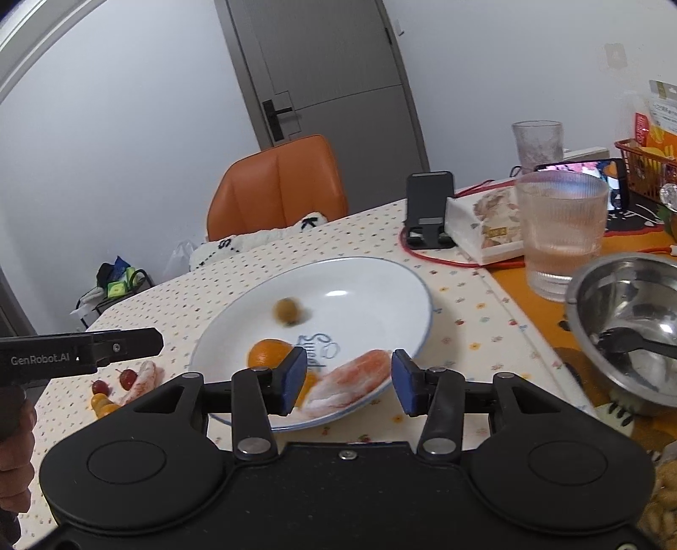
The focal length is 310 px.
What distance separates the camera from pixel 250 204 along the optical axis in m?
0.877

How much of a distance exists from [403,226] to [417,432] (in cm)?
33.3

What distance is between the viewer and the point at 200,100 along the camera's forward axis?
4.532 feet

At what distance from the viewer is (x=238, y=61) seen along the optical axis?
131.0 cm

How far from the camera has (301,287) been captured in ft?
1.065

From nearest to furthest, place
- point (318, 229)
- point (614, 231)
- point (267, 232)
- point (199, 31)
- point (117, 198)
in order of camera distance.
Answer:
point (614, 231) < point (318, 229) < point (267, 232) < point (199, 31) < point (117, 198)

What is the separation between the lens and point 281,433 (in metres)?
0.200

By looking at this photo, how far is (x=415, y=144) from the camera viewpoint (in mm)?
1654

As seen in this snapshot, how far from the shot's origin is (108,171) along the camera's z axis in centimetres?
142.6

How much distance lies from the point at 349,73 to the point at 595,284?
1678 millimetres

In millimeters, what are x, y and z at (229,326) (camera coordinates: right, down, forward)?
(-116, 46, 290)

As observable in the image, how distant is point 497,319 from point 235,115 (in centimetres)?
169.2

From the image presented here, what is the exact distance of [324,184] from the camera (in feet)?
2.398

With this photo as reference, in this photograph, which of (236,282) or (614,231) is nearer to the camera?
(614,231)

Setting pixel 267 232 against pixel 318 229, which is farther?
pixel 267 232

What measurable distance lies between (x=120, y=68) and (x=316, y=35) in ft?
3.858

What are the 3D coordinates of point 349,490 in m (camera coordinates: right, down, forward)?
(0.000, 0.036, 0.045)

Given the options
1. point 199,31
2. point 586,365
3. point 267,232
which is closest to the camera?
point 586,365

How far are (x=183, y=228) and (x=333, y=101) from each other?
44.24 inches

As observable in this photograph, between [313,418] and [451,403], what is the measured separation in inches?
4.72

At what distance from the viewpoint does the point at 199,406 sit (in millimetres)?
75

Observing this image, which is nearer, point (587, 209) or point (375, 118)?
point (587, 209)

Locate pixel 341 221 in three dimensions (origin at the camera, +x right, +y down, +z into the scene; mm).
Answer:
(-12, -102, 557)
